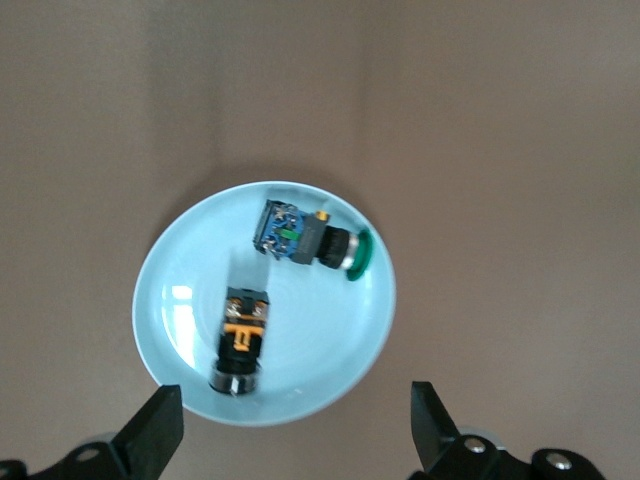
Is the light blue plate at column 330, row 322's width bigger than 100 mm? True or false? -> True.
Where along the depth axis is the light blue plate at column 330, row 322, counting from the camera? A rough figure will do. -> 12 in.
